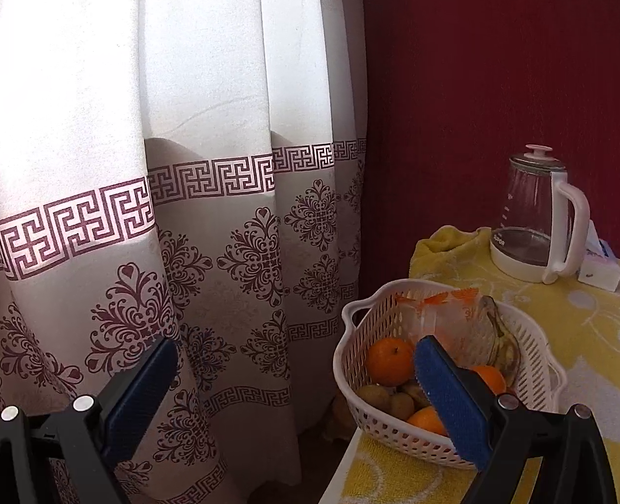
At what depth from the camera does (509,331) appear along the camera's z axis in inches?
8.83

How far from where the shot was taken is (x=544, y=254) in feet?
1.201

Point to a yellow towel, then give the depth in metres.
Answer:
(395, 499), 0.140 metres

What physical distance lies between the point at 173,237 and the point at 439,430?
1.236 feet

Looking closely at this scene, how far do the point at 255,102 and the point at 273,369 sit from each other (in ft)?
1.369

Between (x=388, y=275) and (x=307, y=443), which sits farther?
(x=388, y=275)

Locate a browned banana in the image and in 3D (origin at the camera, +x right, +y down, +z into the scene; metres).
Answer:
(504, 342), at (0.171, 0.078, 0.217)

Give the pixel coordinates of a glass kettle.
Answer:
[537,224]

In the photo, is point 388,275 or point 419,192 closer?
point 419,192

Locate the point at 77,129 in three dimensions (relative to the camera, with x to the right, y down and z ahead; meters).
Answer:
(-0.186, -0.100, 0.175)

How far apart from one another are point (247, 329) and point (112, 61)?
40.5 centimetres

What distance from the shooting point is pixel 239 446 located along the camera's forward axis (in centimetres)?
56.1

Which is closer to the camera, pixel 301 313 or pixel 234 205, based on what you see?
pixel 234 205

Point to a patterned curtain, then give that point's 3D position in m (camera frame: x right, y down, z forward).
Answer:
(125, 180), at (-0.154, -0.061, 0.215)

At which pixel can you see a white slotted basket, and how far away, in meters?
(537,352), 0.192 meters

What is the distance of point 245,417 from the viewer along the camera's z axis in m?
0.540

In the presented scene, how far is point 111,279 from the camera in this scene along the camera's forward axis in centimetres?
22.0

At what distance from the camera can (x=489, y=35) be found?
0.661 metres

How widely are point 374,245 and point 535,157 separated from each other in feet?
2.261

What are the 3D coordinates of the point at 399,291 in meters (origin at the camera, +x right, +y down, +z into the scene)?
(0.083, 0.036, 0.271)

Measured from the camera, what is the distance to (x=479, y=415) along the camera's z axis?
0.064 m

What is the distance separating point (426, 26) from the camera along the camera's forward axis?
0.755 metres
